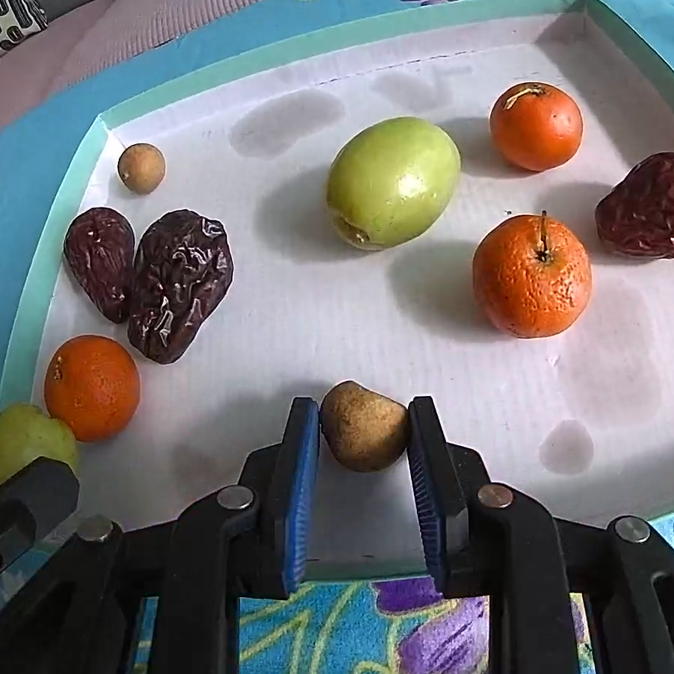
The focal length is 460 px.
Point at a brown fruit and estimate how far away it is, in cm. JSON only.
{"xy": [364, 436], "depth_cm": 10.9}
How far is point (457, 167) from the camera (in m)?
0.143
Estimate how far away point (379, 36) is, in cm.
20.6
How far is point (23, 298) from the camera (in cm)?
16.1
